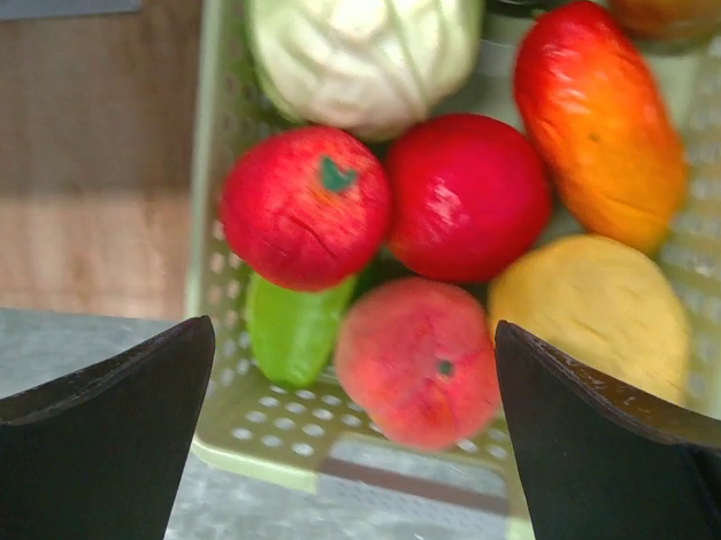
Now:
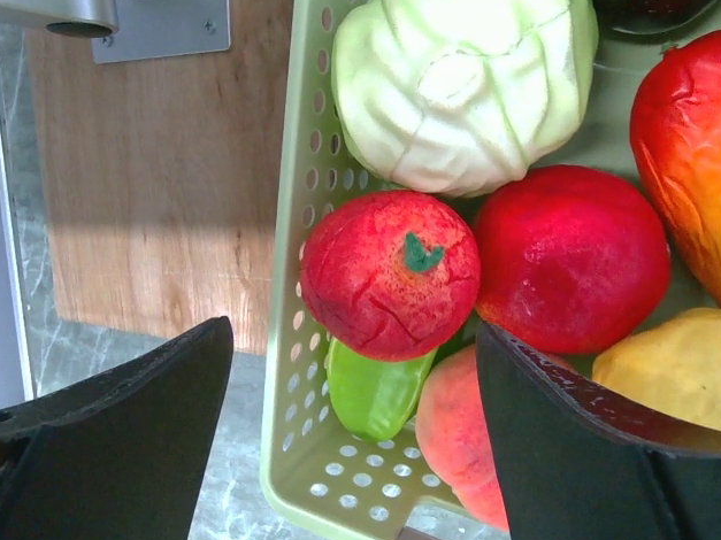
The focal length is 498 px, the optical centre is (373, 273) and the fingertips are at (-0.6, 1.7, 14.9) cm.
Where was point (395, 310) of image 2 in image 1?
[313, 227]
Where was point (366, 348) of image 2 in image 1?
[286, 270]
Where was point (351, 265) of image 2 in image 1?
[270, 186]
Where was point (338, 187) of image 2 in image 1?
[253, 136]
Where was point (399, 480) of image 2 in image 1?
[320, 422]
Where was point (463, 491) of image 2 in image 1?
[381, 412]
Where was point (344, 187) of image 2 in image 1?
[258, 137]
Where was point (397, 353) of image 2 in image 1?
[316, 274]
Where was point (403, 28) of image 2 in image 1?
out of view
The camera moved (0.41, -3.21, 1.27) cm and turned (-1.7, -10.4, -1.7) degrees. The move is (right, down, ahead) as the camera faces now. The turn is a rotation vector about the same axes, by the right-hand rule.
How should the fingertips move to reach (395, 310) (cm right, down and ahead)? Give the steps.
Same point in image 1: (313, 227)
Lens distortion: small
Without the rotation = (313, 227) rotated by (1.7, 10.4, 1.7) degrees = (405, 212)
Disparity in y = 212 − 310 = -98 px
Pixels from centre = 212 − 273 = -61 px
Depth = (focal length × move down − pixels from centre × move ahead) ÷ disparity = (498 × (-3.21) − (-61) × 1.27) ÷ (-98) = (-1598.58 − (-77.47)) ÷ (-98) = -1521.11 ÷ (-98) = 15.5 cm
Right of the camera = (x − centre x) × depth ÷ focal length = (395 − 373) × 15.5 ÷ 498 = 0.7 cm
Down from the camera = (y − centre y) × depth ÷ focal length = (310 − 273) × 15.5 ÷ 498 = 1.2 cm
Offset = (right, down, depth) − fingertips = (0.7, 1.2, 15.5) − (-0.6, 1.7, 14.9) = (1.3, -0.5, 0.6) cm
Between the fingers? maybe
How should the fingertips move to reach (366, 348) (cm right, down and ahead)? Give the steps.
Same point in image 1: (286, 270)
Lens distortion: small
Without the rotation = (286, 270) rotated by (1.7, 10.4, 1.7) degrees = (378, 254)
Disparity in y = 254 − 348 = -94 px
Pixels from centre = 254 − 273 = -19 px
Depth = (focal length × move down − pixels from centre × move ahead) ÷ disparity = (498 × (-3.21) − (-19) × 1.27) ÷ (-94) = (-1598.58 − (-24.13)) ÷ (-94) = -1574.45 ÷ (-94) = 16.7 cm
Right of the camera = (x − centre x) × depth ÷ focal length = (366 − 373) × 16.7 ÷ 498 = -0.2 cm
Down from the camera = (y − centre y) × depth ÷ focal length = (348 − 273) × 16.7 ÷ 498 = 2.5 cm
Offset = (right, down, depth) − fingertips = (-0.2, 2.5, 16.7) − (-0.6, 1.7, 14.9) = (0.4, 0.8, 1.8) cm
Between the fingers? no
